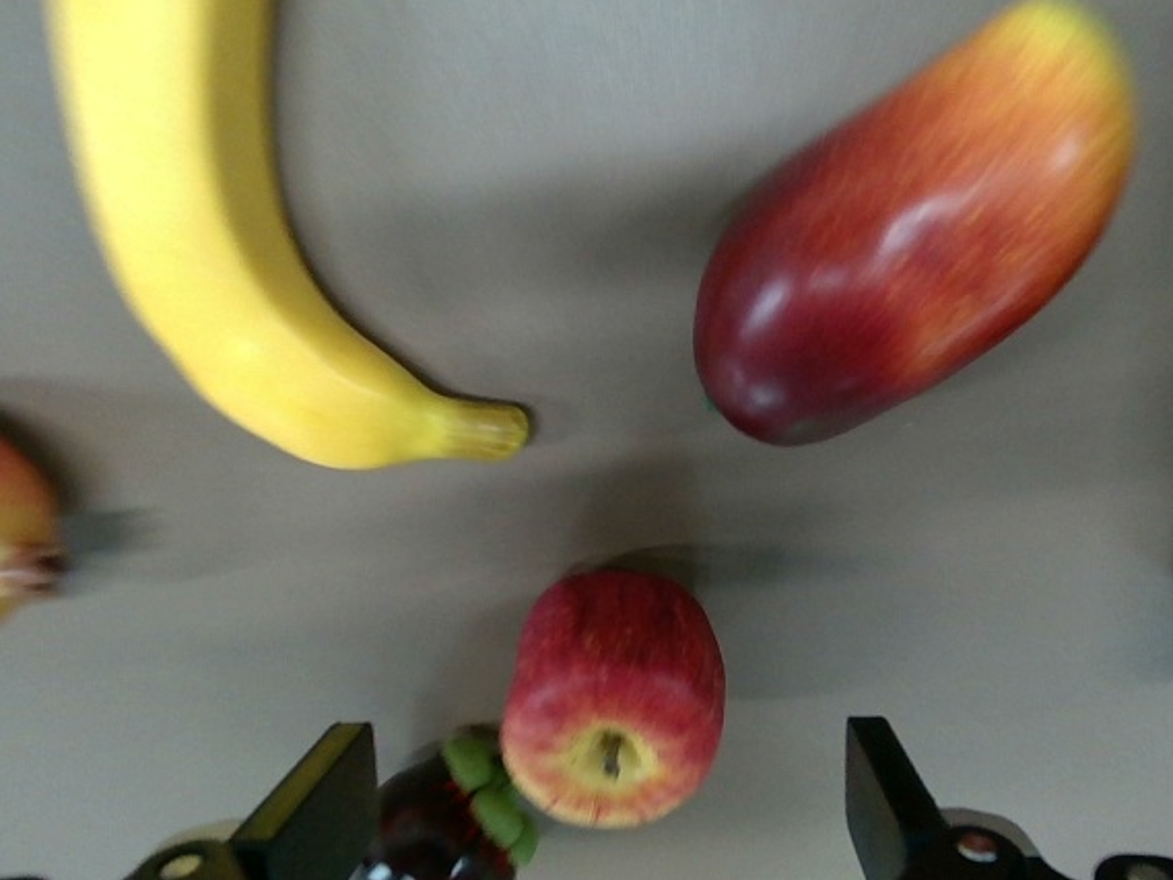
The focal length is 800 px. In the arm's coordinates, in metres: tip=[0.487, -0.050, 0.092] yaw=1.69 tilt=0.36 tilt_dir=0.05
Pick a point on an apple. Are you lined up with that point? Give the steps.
Apple: at (613, 697)
Going straight down, the gripper lands at: (640, 491)
Offset right in the picture ≈ -0.005 m
Offset up in the picture ≈ -0.031 m
Picture right, in the arm's axes = (cos(yaw), sin(yaw)) = (cos(1.69), sin(1.69)) = (-0.119, 0.993)
Picture up, in the arm's axes = (-sin(yaw), cos(yaw)) = (-0.993, -0.119)
Move = offset right × picture right + offset up × picture up = -0.005 × (-0.119, 0.993) + (-0.031) × (-0.993, -0.119) = (0.031, -0.001) m
Target = tip + move = (0.487, -0.050) + (0.031, -0.001) = (0.518, -0.051) m
Length of the move = √(0.031² + (-0.001)²) = 0.031 m
Lined up (within 0.02 m)? 0.031 ≥ 0.02, so no
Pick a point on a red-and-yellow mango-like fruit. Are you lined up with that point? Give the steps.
Red-and-yellow mango-like fruit: at (918, 221)
Going straight down, the gripper lands at: (640, 491)
Offset right in the picture ≈ 0.063 m
Offset up in the picture ≈ 0.094 m
Picture right, in the arm's axes = (cos(yaw), sin(yaw)) = (cos(1.69), sin(1.69)) = (-0.119, 0.993)
Picture up, in the arm's axes = (-sin(yaw), cos(yaw)) = (-0.993, -0.119)
Move = offset right × picture right + offset up × picture up = 0.063 × (-0.119, 0.993) + 0.094 × (-0.993, -0.119) = (-0.101, 0.051) m
Target = tip + move = (0.487, -0.050) + (-0.101, 0.051) = (0.386, 0.001) m
Length of the move = √((-0.101)² + 0.051²) = 0.113 m
Lined up (within 0.02 m)? 0.113 ≥ 0.02, so no
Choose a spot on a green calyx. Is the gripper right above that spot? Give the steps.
Green calyx: at (497, 815)
Going straight down, the gripper lands at: (640, 491)
Offset right in the picture ≈ -0.052 m
Offset up in the picture ≈ -0.114 m
Picture right, in the arm's axes = (cos(yaw), sin(yaw)) = (cos(1.69), sin(1.69)) = (-0.119, 0.993)
Picture up, in the arm's axes = (-sin(yaw), cos(yaw)) = (-0.993, -0.119)
Move = offset right × picture right + offset up × picture up = -0.052 × (-0.119, 0.993) + (-0.114) × (-0.993, -0.119) = (0.119, -0.038) m
Target = tip + move = (0.487, -0.050) + (0.119, -0.038) = (0.606, -0.088) m
Length of the move = √(0.119² + (-0.038)²) = 0.125 m
Lined up (within 0.02 m)? 0.125 ≥ 0.02, so no
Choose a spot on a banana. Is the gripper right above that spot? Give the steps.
Banana: at (196, 209)
Going straight down, the gripper lands at: (640, 491)
Offset right in the picture ≈ -0.101 m
Offset up in the picture ≈ 0.096 m
Picture right, in the arm's axes = (cos(yaw), sin(yaw)) = (cos(1.69), sin(1.69)) = (-0.119, 0.993)
Picture up, in the arm's axes = (-sin(yaw), cos(yaw)) = (-0.993, -0.119)
Move = offset right × picture right + offset up × picture up = -0.101 × (-0.119, 0.993) + 0.096 × (-0.993, -0.119) = (-0.083, -0.112) m
Target = tip + move = (0.487, -0.050) + (-0.083, -0.112) = (0.404, -0.162) m
Length of the move = √((-0.083)² + (-0.112)²) = 0.139 m
Lined up (within 0.02 m)? 0.139 ≥ 0.02, so no
